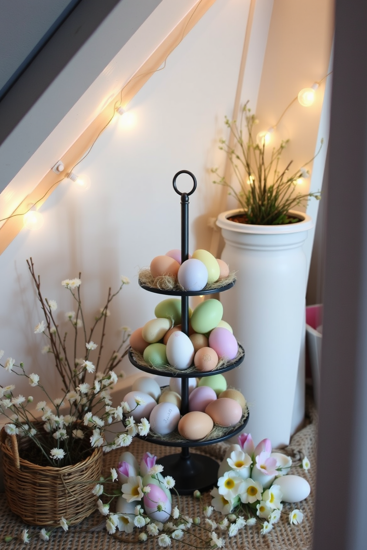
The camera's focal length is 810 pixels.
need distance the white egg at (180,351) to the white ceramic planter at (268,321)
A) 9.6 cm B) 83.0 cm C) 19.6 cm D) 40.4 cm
C)
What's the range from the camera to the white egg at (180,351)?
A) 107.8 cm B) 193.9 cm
A)
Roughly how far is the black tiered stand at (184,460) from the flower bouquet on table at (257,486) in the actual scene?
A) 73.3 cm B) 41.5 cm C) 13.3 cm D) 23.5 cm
C)
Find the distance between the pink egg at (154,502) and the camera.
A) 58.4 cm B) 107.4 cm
B)
